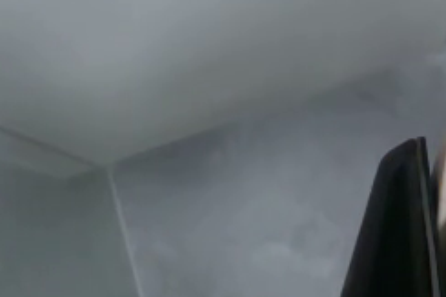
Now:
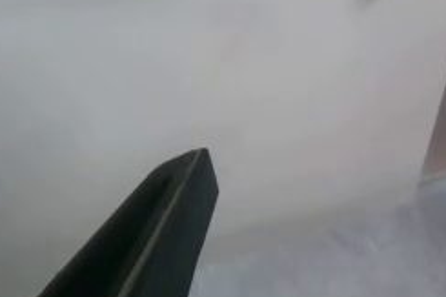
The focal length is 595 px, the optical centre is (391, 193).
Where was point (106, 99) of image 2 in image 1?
out of view
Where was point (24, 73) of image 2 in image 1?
out of view
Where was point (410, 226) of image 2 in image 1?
[444, 85]
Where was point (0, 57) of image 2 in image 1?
out of view
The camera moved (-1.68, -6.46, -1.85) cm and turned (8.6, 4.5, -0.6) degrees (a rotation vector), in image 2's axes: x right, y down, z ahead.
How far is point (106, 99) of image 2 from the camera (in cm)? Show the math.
Same point in image 1: out of view, so can't triangulate
Depth by eye ≈ 26.4 cm
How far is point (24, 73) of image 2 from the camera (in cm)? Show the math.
Same point in image 1: out of view, so can't triangulate
Depth by eye ≈ 23.0 cm
